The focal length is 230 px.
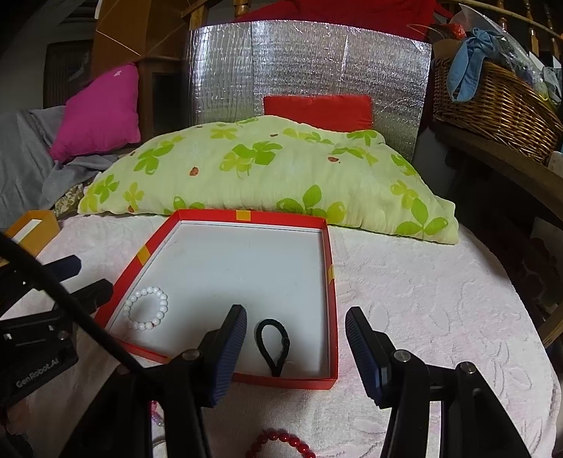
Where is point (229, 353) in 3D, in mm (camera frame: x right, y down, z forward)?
(-22, 49, 83)

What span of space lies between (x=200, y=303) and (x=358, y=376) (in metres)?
0.20

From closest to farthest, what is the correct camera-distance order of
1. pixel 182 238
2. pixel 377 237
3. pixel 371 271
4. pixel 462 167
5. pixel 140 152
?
pixel 371 271, pixel 182 238, pixel 377 237, pixel 140 152, pixel 462 167

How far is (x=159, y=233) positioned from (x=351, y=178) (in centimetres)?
33.6

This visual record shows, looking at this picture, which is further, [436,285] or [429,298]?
[436,285]

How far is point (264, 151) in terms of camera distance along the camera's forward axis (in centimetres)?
43.9

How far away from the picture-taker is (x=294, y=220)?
391mm

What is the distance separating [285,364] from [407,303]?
0.618 ft

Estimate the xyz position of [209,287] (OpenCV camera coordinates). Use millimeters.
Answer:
(-91, 73, 279)

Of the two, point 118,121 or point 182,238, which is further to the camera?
point 118,121

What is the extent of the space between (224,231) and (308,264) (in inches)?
5.95

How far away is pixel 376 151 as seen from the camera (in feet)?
1.68

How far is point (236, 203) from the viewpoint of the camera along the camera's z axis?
1.310ft

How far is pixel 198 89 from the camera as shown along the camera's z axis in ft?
2.85

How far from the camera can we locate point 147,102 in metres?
0.73

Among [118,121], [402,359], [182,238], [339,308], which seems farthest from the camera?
[118,121]

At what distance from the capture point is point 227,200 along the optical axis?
399mm

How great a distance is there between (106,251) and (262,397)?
0.36 m

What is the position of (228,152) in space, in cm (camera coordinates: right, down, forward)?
(-10.4, -15.0, 43.4)

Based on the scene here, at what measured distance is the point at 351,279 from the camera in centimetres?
30.8

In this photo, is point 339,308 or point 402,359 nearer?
point 402,359

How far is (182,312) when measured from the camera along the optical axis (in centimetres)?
24.4

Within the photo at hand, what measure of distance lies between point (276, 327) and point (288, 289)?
0.196 feet
